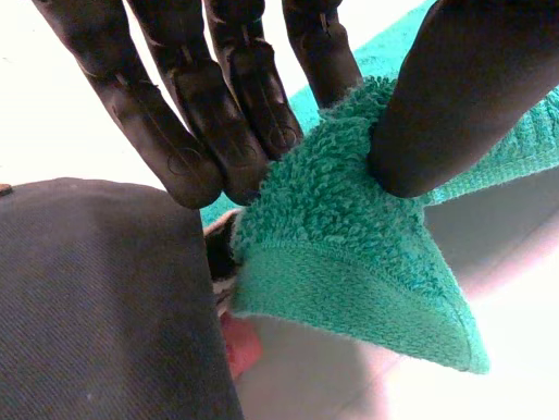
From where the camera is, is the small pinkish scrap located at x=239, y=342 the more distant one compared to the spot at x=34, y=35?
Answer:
no
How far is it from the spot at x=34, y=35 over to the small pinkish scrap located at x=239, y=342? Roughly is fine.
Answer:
0.52 m
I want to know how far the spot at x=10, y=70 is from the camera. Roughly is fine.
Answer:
0.53 m
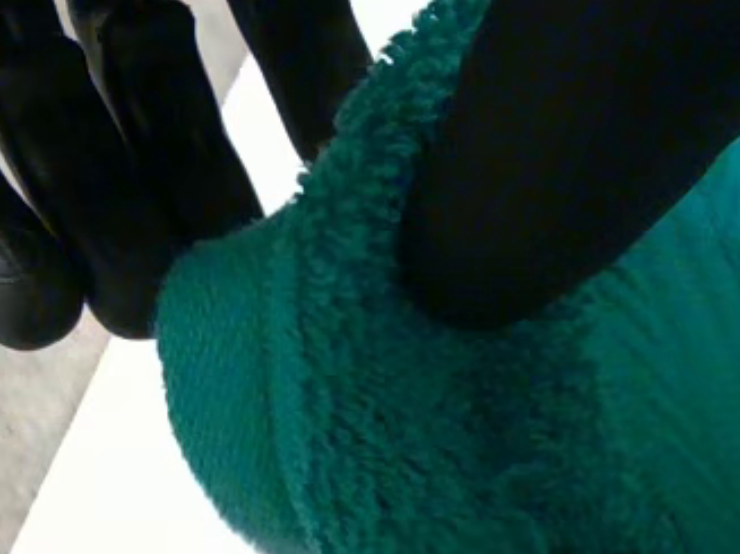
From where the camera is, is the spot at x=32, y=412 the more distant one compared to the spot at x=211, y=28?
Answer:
no
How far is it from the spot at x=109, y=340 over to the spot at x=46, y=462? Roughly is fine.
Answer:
0.08 m
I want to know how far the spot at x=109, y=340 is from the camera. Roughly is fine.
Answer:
0.53 m
